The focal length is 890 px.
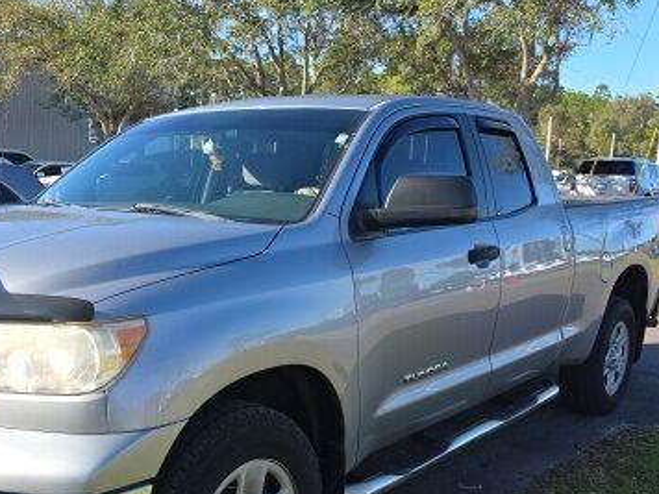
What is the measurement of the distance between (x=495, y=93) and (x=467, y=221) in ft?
83.6

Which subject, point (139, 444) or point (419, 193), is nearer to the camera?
point (139, 444)

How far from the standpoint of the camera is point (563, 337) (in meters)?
5.26

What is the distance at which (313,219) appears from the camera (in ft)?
11.0

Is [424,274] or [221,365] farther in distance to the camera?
[424,274]

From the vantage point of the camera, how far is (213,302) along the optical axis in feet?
9.11

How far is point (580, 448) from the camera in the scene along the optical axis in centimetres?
531

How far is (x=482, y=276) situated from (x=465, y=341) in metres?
0.32

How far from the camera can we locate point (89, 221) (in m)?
3.36

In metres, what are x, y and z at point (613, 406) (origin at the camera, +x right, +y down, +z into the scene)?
(1.93, 1.09, 6.20)

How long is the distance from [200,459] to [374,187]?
1.52 meters

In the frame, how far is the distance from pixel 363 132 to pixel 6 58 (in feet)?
97.0

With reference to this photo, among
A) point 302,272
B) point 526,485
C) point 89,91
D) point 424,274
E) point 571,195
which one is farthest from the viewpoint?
point 89,91

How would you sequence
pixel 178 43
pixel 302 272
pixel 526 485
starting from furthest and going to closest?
pixel 178 43 → pixel 526 485 → pixel 302 272

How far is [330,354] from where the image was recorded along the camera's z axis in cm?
320

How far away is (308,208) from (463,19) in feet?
58.8

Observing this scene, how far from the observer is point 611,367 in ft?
20.2

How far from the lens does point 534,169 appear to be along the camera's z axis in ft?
16.9

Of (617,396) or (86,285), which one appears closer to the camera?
(86,285)

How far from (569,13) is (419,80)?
19.3 feet

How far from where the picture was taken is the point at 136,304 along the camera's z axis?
101 inches

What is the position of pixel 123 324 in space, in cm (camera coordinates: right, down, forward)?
(-60, 22, 252)

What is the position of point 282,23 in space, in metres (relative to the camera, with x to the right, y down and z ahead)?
(-1.30, -5.94, 24.29)
